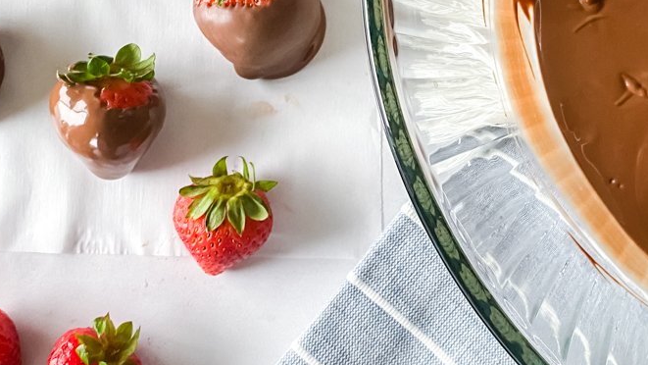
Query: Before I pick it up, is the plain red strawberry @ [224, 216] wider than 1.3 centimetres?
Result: yes
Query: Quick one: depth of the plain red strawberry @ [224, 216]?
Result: 40.5 centimetres
